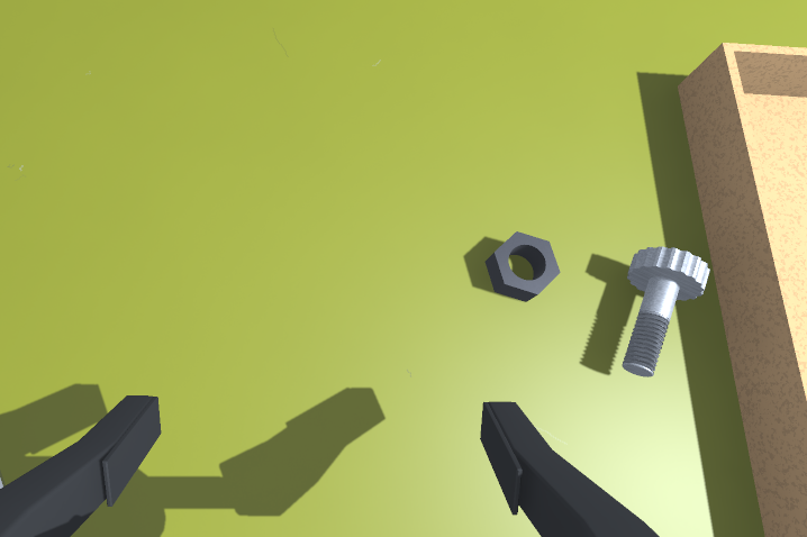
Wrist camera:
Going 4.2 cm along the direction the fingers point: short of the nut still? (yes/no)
yes
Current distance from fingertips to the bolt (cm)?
15.0 cm away.
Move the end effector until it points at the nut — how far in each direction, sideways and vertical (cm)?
The offset is 9.3 cm right and 3.5 cm up.
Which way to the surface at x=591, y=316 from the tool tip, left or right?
Hmm, right.
